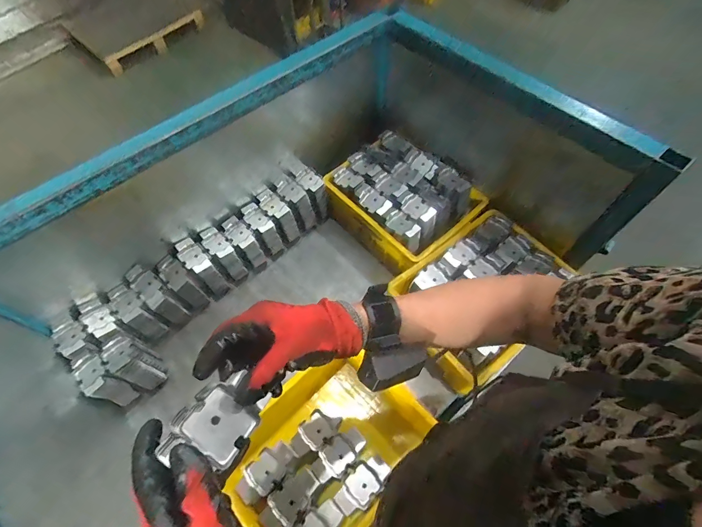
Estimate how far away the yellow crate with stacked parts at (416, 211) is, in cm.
93.9
